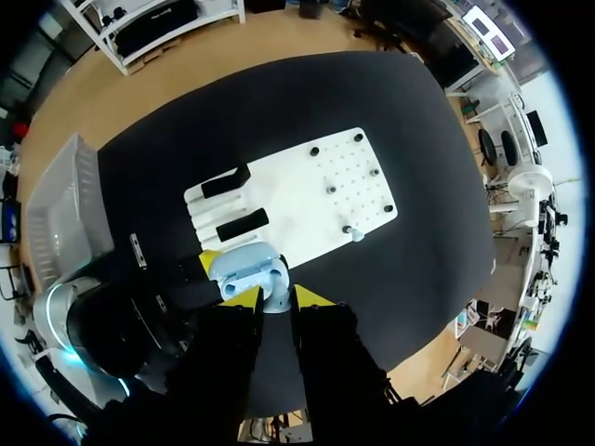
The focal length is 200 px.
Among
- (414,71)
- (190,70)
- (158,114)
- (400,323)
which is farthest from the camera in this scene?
(190,70)

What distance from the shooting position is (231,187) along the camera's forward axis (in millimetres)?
248

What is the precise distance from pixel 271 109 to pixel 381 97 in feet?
0.72

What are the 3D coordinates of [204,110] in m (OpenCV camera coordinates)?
(-0.132, -0.177, 0.271)

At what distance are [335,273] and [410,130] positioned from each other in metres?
0.31

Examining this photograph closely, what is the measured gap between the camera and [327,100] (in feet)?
0.95

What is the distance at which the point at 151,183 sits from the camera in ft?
0.85

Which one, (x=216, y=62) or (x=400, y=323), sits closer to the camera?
(x=400, y=323)

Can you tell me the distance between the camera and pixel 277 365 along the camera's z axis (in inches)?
10.45

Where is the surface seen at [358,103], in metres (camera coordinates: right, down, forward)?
(0.131, -0.204, 0.294)

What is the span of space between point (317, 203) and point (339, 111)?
0.17 meters

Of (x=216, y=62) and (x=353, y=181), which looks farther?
(x=216, y=62)

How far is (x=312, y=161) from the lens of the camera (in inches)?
10.89

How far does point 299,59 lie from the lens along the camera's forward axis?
289 mm

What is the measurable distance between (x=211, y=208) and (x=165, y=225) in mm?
82

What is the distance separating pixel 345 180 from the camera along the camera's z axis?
0.918 ft

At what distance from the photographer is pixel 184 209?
263 mm
